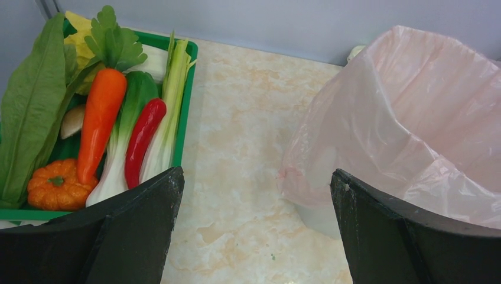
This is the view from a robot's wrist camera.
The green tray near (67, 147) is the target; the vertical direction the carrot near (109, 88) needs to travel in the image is down.
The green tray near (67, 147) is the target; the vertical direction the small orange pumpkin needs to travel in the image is up.
